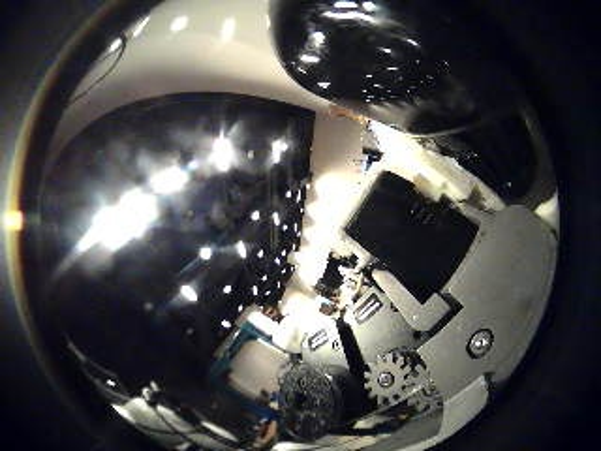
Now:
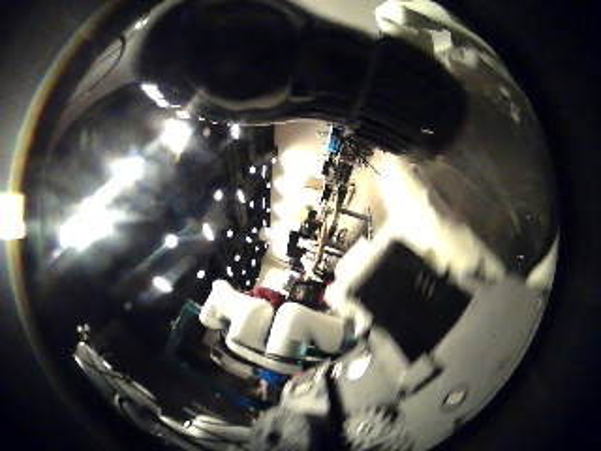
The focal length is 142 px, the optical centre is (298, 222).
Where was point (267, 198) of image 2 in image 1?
[299, 222]
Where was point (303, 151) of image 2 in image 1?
[336, 178]
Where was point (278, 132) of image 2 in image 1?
[314, 160]
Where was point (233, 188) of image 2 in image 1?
[269, 211]
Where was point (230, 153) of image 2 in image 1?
[269, 176]
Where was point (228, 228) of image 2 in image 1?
[259, 247]
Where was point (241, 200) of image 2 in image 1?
[275, 222]
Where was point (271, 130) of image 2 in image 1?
[307, 157]
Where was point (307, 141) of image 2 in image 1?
[340, 169]
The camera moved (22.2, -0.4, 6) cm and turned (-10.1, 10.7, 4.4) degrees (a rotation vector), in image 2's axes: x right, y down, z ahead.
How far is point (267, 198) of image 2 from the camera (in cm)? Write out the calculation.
Same point in image 1: (299, 222)
Lens distortion: small
With the camera's turn undone = (299, 222) rotated by (10.1, -10.7, -4.4) degrees = (271, 197)
Parallax in x = 271 - 267 = 4 px, too small to triangulate
Estimated depth ~ 688.6 cm
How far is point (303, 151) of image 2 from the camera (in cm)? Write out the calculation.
Same point in image 1: (336, 178)
Lens distortion: small
With the camera's turn undone = (336, 178) rotated by (10.1, -10.7, -4.4) degrees = (306, 149)
Parallax in x = 306 - 303 = 3 px, too small to triangulate
Estimated depth ~ 536.8 cm
